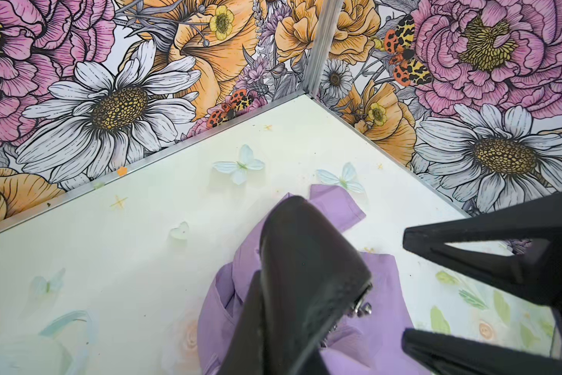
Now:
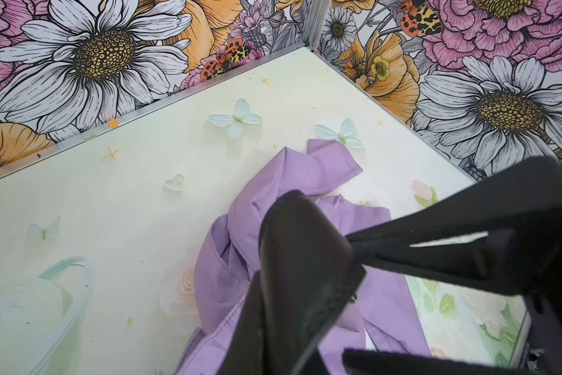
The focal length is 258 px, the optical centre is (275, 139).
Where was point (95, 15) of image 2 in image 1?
[114, 75]
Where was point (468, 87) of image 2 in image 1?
[462, 132]
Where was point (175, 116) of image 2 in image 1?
[182, 163]
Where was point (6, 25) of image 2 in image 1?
[36, 86]
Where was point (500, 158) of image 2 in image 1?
[501, 201]
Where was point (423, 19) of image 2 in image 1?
[414, 70]
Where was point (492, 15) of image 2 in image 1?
[476, 67]
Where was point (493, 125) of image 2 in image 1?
[491, 168]
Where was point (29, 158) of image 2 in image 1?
[39, 207]
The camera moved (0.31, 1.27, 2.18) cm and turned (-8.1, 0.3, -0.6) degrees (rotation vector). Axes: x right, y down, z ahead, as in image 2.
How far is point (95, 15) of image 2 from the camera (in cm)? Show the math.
Same point in image 1: (114, 75)
Lens distortion: small, but non-square pixels can throw off triangulation
Depth ≈ 40.7 cm
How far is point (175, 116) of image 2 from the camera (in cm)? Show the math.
Same point in image 1: (182, 163)
Lens distortion: small
Corrected for the turn = (182, 163) rotated by (8.1, -0.3, 0.6) degrees = (181, 125)
Shift in y = 125 − 116 = 9 px, too small to triangulate
Depth ≈ 56.5 cm
